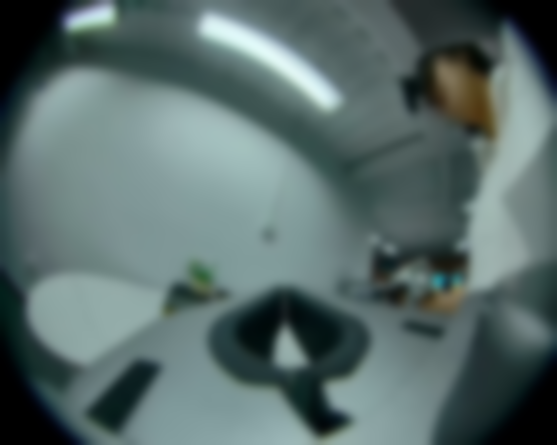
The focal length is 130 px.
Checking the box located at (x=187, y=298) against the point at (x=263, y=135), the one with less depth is the box located at (x=187, y=298).
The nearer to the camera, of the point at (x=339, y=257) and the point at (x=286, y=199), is the point at (x=286, y=199).
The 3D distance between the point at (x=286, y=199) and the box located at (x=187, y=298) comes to 95cm.
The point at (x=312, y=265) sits 115cm from the camera.
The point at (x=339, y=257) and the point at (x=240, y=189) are 125cm apart.
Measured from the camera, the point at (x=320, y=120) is 121cm away.
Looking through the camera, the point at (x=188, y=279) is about 65cm away.
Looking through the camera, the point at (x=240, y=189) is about 88cm away.
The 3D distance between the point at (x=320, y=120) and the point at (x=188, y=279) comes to 186cm.
